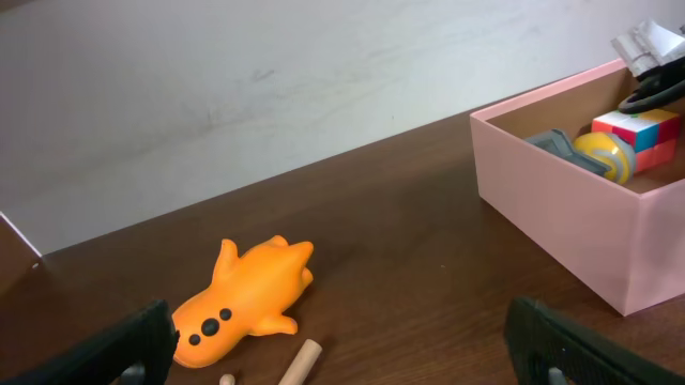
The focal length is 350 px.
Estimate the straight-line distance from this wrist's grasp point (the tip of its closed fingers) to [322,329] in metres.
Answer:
0.233

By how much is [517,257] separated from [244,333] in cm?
25.3

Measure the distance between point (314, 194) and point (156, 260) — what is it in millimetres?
251

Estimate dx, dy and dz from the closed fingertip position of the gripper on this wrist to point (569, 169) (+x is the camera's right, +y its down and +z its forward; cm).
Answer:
(15.6, -5.0, 14.1)

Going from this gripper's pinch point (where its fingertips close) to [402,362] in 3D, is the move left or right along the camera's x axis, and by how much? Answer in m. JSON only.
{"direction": "right", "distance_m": 0.046}

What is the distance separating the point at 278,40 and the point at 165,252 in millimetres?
368

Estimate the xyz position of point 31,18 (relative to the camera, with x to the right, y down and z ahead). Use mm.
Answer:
(-443, -248, 489)

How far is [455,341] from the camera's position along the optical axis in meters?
0.263

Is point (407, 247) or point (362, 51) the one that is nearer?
point (407, 247)

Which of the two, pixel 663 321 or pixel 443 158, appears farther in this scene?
pixel 443 158

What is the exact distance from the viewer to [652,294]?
23.5 cm

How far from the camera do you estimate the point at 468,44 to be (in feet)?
1.887

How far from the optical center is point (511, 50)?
0.589 m

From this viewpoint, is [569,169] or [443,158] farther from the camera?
[443,158]

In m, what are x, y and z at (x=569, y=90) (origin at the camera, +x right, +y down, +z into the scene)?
(0.229, -0.104, 0.348)

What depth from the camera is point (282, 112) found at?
1.933 ft

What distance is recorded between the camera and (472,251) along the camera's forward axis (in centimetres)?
33.6

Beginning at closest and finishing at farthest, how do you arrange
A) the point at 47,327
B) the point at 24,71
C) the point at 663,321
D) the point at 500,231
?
the point at 663,321 < the point at 500,231 < the point at 47,327 < the point at 24,71

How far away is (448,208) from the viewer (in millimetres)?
406

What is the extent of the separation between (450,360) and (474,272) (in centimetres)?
9.0

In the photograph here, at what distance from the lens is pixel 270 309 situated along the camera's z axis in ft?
1.024

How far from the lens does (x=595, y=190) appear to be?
22.2cm

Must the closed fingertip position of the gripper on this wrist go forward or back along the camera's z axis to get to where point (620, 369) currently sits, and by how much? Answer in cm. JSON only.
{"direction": "back", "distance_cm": 3.7}

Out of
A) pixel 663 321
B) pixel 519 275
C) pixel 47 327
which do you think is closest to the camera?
pixel 663 321

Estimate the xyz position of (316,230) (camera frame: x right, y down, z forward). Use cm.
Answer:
(-3.5, 4.8, 45.0)

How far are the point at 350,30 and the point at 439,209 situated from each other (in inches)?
12.65

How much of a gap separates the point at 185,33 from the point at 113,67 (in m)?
0.125
